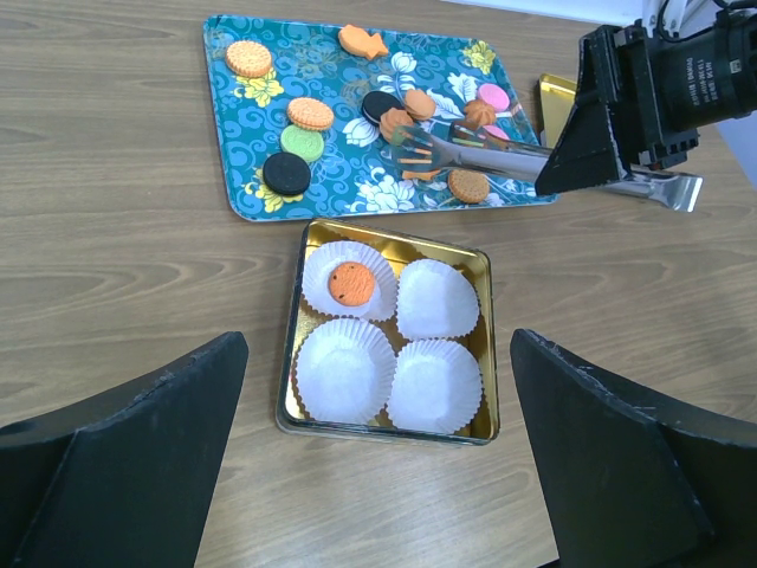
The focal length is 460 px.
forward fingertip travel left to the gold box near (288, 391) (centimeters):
8
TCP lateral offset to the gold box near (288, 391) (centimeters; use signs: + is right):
-7
